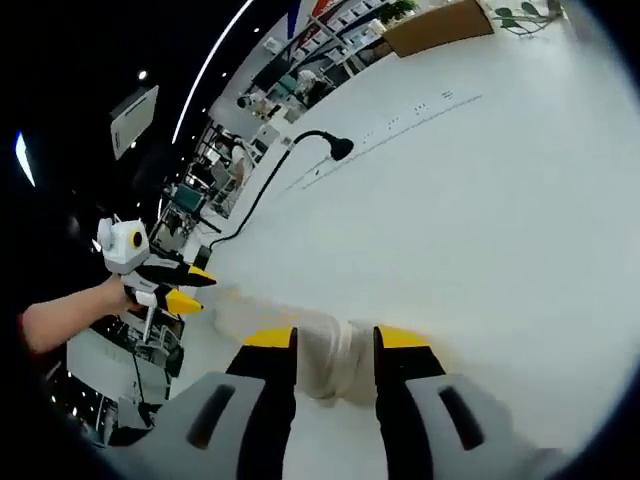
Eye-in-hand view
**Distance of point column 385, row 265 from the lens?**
14.8 centimetres

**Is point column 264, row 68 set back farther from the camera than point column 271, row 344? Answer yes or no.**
yes

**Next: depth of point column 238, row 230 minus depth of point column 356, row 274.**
28.6 centimetres

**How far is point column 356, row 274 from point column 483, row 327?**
10.2 centimetres

